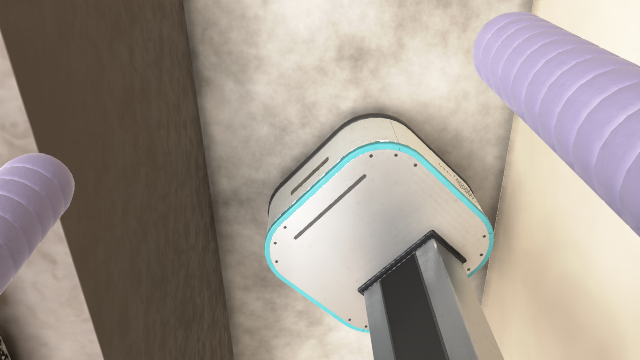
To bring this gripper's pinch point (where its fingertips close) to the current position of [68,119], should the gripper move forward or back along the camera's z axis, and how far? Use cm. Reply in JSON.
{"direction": "forward", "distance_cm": 49.9}

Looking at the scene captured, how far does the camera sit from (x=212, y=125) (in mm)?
1415

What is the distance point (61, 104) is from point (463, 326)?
2.673 ft

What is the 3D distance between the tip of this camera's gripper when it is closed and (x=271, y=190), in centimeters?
138.6

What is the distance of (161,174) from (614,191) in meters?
1.029

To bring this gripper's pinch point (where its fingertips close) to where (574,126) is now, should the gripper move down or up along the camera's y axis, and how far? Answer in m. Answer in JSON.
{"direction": "up", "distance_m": 0.018}

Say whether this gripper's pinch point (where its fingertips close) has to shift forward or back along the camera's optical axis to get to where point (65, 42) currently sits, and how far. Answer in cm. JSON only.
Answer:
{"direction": "forward", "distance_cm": 49.8}

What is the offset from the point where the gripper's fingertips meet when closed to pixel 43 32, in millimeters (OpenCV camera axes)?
(-312, -180, 446)

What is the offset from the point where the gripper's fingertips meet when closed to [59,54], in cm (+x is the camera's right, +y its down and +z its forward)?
(-31.2, -16.3, 48.2)

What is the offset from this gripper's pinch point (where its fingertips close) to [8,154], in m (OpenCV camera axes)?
(-0.342, -0.039, 0.428)

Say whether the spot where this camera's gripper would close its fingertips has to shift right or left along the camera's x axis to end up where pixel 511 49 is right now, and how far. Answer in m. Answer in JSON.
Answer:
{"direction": "right", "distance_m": 0.040}

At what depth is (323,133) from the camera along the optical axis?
4.712ft

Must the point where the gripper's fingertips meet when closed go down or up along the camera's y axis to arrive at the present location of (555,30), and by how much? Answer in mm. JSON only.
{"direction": "up", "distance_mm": 38}

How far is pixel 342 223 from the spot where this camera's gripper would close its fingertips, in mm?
1138

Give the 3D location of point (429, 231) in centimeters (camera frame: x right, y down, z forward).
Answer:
(27.6, 13.0, 128.8)

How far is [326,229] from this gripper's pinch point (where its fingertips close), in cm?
114.6

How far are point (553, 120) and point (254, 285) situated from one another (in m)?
1.672

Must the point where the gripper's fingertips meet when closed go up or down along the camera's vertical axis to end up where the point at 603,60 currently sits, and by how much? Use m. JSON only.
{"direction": "up", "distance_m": 0.028}

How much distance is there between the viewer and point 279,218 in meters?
1.266

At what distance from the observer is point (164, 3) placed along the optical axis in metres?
1.090
